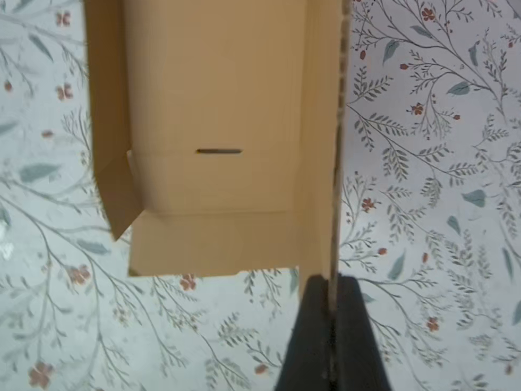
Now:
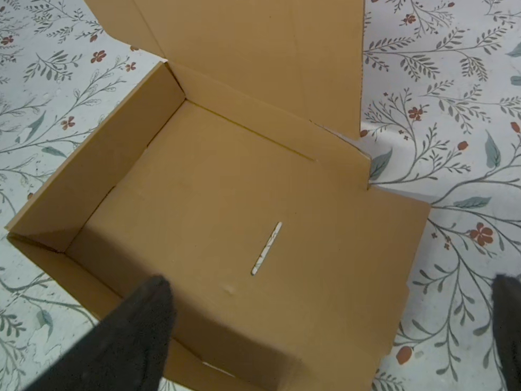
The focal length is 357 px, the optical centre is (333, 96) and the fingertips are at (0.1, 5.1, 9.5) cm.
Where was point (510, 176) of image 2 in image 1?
[396, 291]
